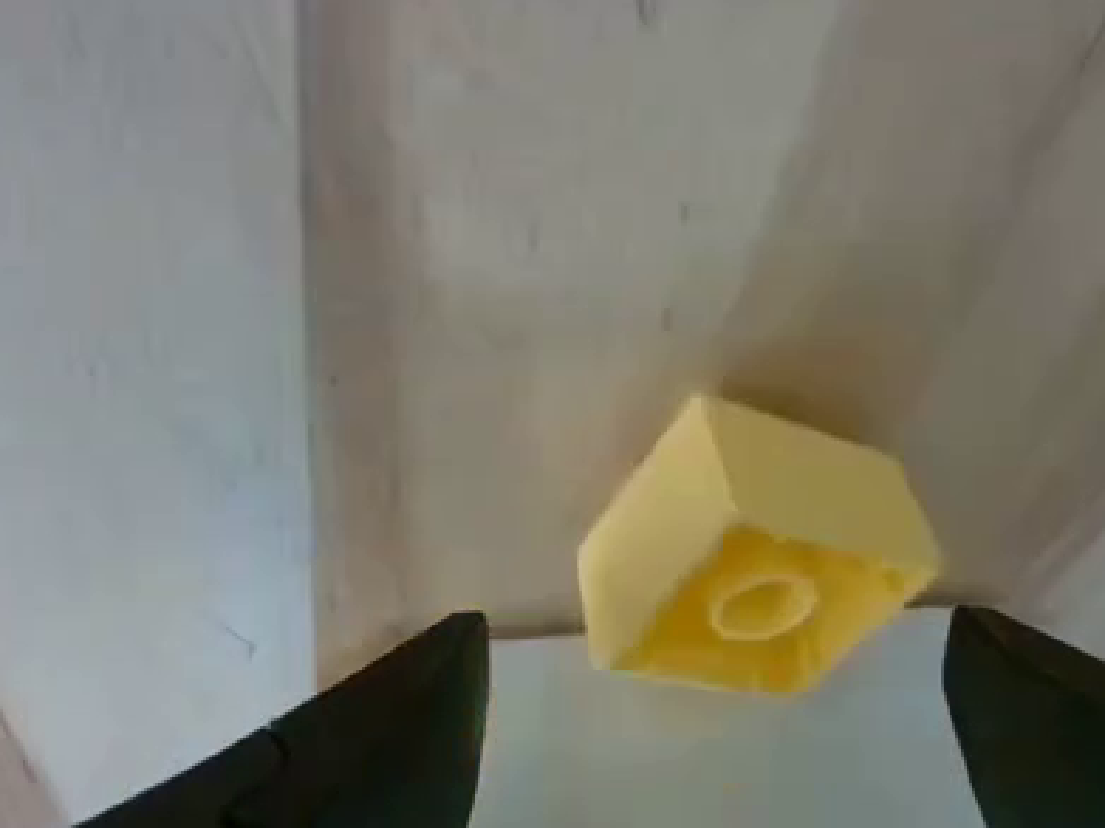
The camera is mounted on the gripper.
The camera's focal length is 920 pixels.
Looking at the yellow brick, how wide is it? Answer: 4.1 cm
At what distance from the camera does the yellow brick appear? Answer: 10.2 cm
